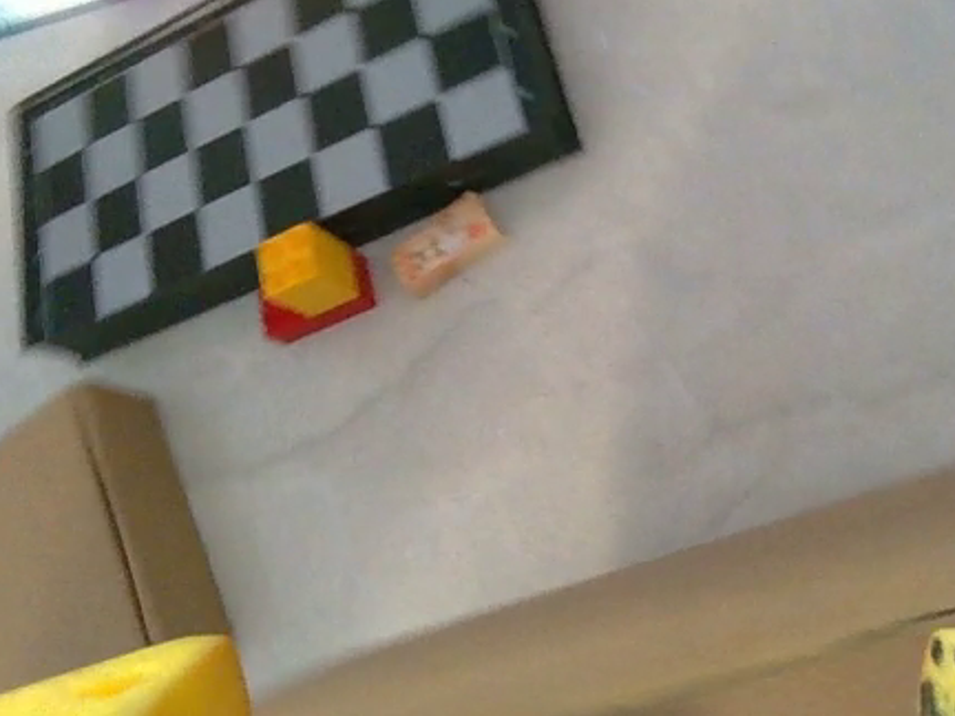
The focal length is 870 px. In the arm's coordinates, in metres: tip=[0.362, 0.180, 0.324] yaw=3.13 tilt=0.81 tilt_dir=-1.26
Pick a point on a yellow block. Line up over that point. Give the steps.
Yellow block: pixel (308, 277)
Spot straight below the gripper: (807, 629)
Error right in the picture ≈ -0.226 m
Error up in the picture ≈ 0.172 m
Picture right, in the arm's axes = (cos(yaw), sin(yaw)) = (cos(3.13), sin(3.13)) = (-1.000, 0.012)
Picture up, in the arm's axes = (-sin(yaw), cos(yaw)) = (-0.012, -1.000)
Move = error right × picture right + error up × picture up = -0.226 × (-1.000, 0.012) + 0.172 × (-0.012, -1.000) = (0.224, -0.175) m
New position = tip + move = (0.362, 0.180) + (0.224, -0.175) = (0.586, 0.005) m
Length of the move = √(0.224² + (-0.175)²) = 0.284 m
Lined up to begin with (within 0.02 m)? 0.284 ≥ 0.02, so no
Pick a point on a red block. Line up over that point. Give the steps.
Red block: pixel (284, 325)
Spot straight below the gripper: (807, 629)
Error right in the picture ≈ -0.269 m
Error up in the picture ≈ 0.164 m
Picture right, in the arm's axes = (cos(yaw), sin(yaw)) = (cos(3.13), sin(3.13)) = (-1.000, 0.012)
Picture up, in the arm's axes = (-sin(yaw), cos(yaw)) = (-0.012, -1.000)
Move = error right × picture right + error up × picture up = -0.269 × (-1.000, 0.012) + 0.164 × (-0.012, -1.000) = (0.267, -0.167) m
New position = tip + move = (0.362, 0.180) + (0.267, -0.167) = (0.629, 0.013) m
Length of the move = √(0.267² + (-0.167)²) = 0.315 m
Lined up to begin with (within 0.02 m)? 0.315 ≥ 0.02, so no
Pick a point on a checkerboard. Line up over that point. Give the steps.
Checkerboard: pixel (372, 78)
Spot straight below the gripper: (807, 629)
Error right in the picture ≈ -0.202 m
Error up in the picture ≈ 0.290 m
Picture right, in the arm's axes = (cos(yaw), sin(yaw)) = (cos(3.13), sin(3.13)) = (-1.000, 0.012)
Picture up, in the arm's axes = (-sin(yaw), cos(yaw)) = (-0.012, -1.000)
Move = error right × picture right + error up × picture up = -0.202 × (-1.000, 0.012) + 0.290 × (-0.012, -1.000) = (0.199, -0.292) m
New position = tip + move = (0.362, 0.180) + (0.199, -0.292) = (0.561, -0.112) m
Length of the move = √(0.199² + (-0.292)²) = 0.353 m
Lined up to begin with (within 0.02 m)? 0.353 ≥ 0.02, so no
